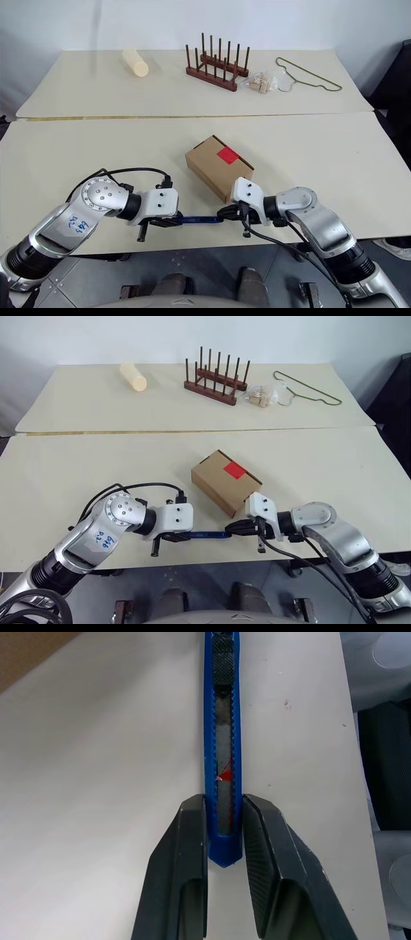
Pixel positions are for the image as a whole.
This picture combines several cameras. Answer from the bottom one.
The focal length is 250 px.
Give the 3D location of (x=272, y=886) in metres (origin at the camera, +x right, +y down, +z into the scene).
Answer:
(0.016, 0.024, 0.060)

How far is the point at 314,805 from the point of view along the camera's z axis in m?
0.107

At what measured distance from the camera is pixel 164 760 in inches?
4.11

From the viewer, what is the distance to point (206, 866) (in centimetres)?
6.3

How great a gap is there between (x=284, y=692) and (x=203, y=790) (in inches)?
2.27

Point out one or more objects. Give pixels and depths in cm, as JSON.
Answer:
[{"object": "blue cutter", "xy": [221, 728], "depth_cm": 9.8}]

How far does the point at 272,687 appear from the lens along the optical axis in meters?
0.112

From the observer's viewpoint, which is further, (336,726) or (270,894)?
(336,726)

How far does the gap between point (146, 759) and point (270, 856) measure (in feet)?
0.212

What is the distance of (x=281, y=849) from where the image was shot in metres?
0.065

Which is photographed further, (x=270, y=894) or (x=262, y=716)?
(x=262, y=716)

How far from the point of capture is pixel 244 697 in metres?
0.111

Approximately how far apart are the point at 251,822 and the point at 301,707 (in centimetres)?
6.3

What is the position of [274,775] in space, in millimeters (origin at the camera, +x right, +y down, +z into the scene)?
(29, -5, 108)

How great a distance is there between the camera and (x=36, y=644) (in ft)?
0.307

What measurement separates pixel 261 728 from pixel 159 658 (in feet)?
0.175

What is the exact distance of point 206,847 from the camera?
0.222ft
